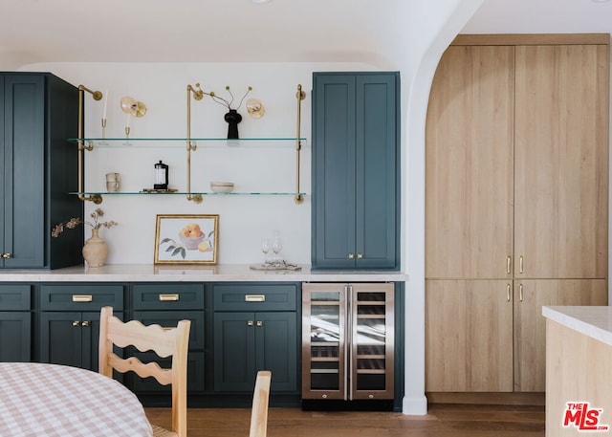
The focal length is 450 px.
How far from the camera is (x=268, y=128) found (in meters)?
3.67

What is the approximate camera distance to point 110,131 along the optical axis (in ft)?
12.0

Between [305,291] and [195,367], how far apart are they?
919 millimetres

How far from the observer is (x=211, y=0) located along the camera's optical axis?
8.67ft

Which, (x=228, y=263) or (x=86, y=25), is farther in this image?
(x=228, y=263)

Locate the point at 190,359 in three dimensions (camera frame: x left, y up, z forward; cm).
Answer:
(79, -96, 309)

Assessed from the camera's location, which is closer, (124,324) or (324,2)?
(124,324)

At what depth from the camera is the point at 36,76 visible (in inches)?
125

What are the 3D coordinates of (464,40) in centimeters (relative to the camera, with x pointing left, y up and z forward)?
(-111, 125, 316)

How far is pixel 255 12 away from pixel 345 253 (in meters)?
1.69

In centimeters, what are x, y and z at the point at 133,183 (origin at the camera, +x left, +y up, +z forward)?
(141, 29, 369)

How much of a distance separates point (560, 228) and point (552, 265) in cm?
27

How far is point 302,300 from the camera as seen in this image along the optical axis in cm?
306

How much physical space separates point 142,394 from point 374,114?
2.54 m

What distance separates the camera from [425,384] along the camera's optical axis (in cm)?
319

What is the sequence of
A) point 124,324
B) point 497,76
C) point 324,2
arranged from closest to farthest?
point 124,324, point 324,2, point 497,76

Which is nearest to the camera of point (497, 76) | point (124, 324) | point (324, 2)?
point (124, 324)

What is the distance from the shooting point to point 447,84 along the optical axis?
10.4ft

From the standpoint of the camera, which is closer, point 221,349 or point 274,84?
point 221,349

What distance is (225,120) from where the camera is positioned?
140 inches

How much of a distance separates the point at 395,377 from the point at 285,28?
2.49m

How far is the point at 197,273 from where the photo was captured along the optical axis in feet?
10.2

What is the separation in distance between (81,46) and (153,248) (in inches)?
63.6
